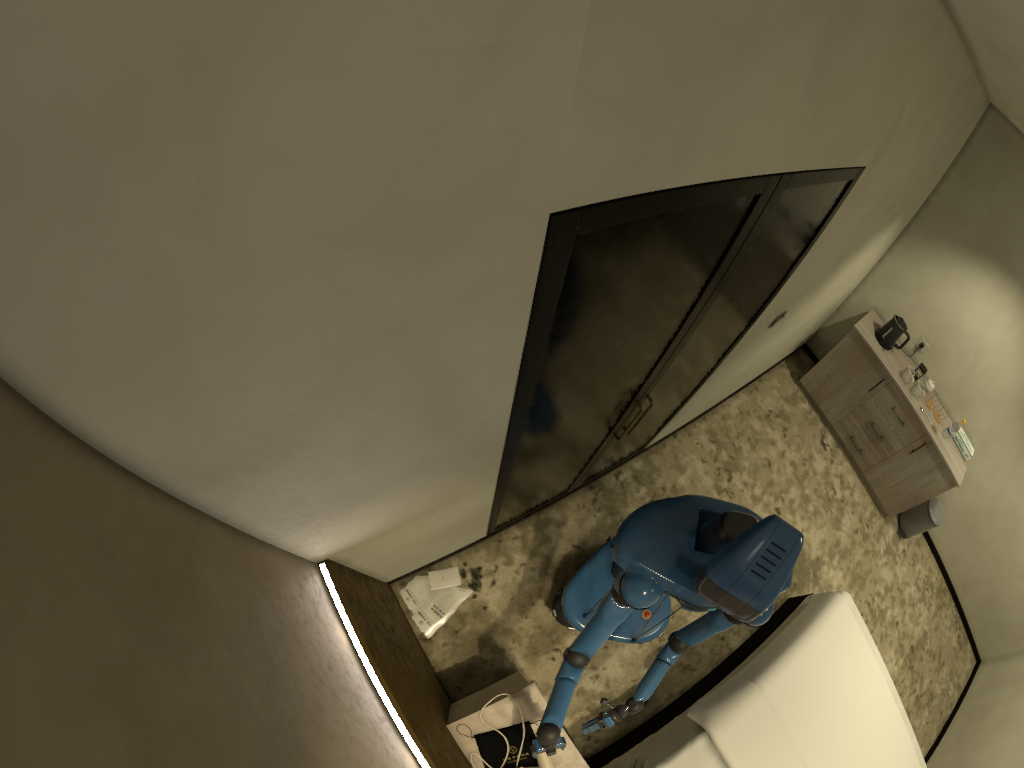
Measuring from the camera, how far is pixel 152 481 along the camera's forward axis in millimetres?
458

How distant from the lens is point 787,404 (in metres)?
2.87

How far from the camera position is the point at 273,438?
54.8 centimetres

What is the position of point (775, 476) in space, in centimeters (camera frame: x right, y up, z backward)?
(181.3, -63.6, -255.8)

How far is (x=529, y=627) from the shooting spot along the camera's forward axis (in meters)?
2.01

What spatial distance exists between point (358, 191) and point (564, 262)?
0.31m

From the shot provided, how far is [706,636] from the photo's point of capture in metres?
1.31

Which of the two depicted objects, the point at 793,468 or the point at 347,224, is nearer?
the point at 347,224

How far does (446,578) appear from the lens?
2094 mm

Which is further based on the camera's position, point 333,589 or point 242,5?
point 333,589

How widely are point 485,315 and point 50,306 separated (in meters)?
0.51

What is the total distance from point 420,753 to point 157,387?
116.7 centimetres

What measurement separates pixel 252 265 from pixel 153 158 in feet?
0.46

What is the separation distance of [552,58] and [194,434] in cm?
57.6

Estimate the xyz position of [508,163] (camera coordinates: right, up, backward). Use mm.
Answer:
(-3, 214, -384)

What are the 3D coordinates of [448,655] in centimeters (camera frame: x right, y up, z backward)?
(-32.4, -138.4, -189.6)

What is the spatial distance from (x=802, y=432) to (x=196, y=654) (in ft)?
11.56

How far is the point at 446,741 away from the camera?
1.17m

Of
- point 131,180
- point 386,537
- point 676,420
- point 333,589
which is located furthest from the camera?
point 676,420

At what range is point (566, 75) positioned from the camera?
1.056 feet

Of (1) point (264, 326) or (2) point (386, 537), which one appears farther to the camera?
(2) point (386, 537)

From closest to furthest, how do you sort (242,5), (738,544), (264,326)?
(242,5) < (264,326) < (738,544)

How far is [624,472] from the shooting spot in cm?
249.9
